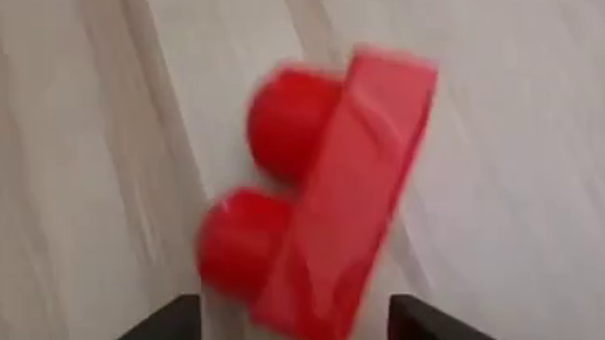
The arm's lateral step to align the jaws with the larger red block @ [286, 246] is 0.2 cm to the left.
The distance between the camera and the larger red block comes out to 10.9 cm.
